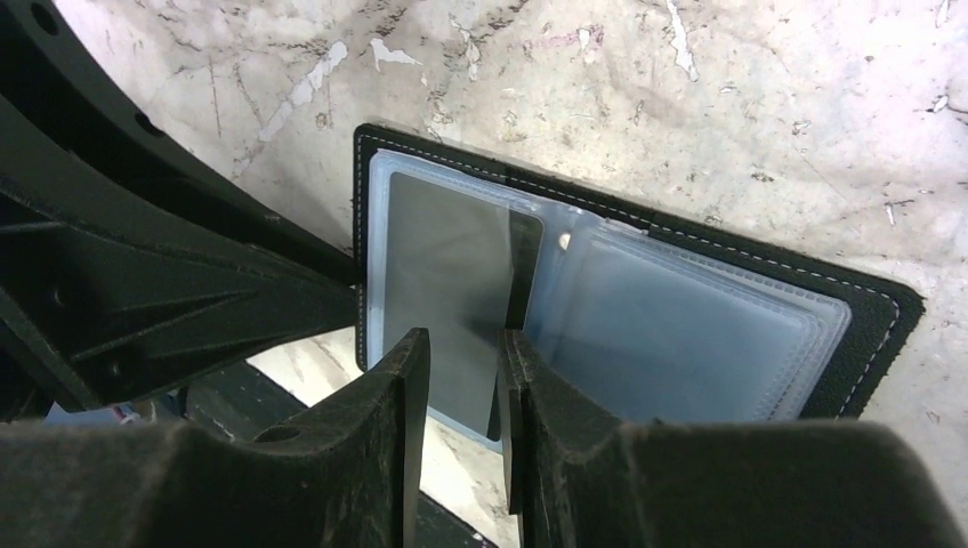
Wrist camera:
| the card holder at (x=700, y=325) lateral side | right |
